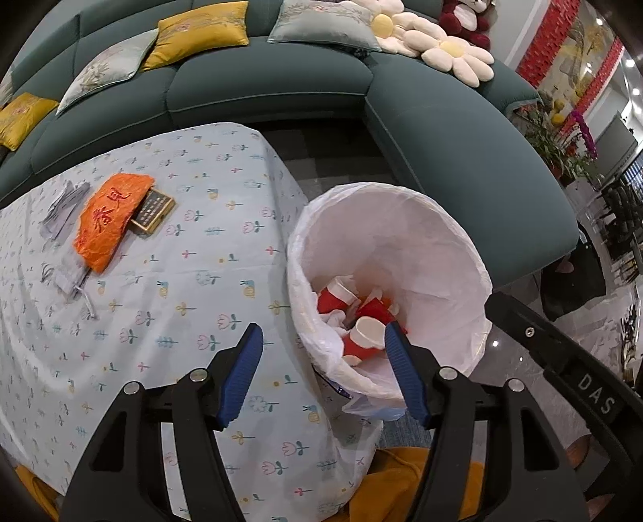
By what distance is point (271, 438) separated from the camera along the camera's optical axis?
17.8 cm

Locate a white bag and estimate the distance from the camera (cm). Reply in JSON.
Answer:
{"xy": [401, 225], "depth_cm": 34.6}

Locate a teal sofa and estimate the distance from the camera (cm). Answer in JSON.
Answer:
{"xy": [281, 91], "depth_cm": 64.8}

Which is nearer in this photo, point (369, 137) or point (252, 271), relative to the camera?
point (252, 271)

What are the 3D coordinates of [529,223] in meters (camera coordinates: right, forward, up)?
(0.523, 0.457, 0.095)

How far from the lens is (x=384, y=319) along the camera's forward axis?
0.413m

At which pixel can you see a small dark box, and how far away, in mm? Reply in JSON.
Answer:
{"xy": [154, 209], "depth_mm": 249}

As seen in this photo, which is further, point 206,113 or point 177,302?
point 206,113

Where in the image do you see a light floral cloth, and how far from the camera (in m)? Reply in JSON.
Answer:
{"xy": [180, 282], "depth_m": 0.229}

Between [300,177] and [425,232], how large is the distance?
0.676 metres

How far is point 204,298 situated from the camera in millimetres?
228

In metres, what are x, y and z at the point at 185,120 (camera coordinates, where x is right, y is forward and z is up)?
(-0.445, 0.617, 0.455)

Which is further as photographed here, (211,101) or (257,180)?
(211,101)

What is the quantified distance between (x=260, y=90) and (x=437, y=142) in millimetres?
546

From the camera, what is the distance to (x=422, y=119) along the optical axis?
559mm

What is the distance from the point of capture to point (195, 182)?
0.289 metres

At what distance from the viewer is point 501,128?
63.5cm

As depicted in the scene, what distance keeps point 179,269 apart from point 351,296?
0.273 m

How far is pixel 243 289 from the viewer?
9.36 inches

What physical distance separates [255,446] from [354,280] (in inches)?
12.80

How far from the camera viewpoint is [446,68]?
2.574 feet

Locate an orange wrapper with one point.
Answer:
[105,218]
